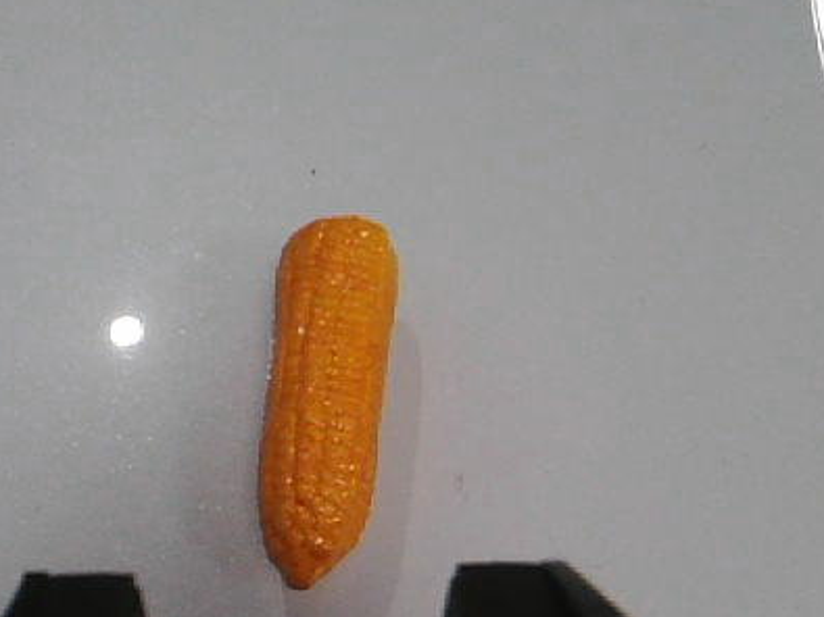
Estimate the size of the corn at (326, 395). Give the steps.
Physical size: about 13.1 cm
Endpoints: (307, 587), (344, 218)
Size in pixels = sqrt((344 - 307)^2 + (587 - 218)^2) = 371 px
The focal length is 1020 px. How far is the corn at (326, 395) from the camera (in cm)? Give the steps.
Distance from the camera = focal length * physical size / size in pixels = 1020 * 13.1 / 371 = 36.0 cm
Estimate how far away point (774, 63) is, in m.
0.454
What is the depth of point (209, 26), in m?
0.478
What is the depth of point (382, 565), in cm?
34.9
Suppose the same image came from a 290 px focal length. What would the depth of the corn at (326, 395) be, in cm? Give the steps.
Distance from the camera = focal length * physical size / size in pixels = 290 * 13.1 / 371 = 10.2 cm
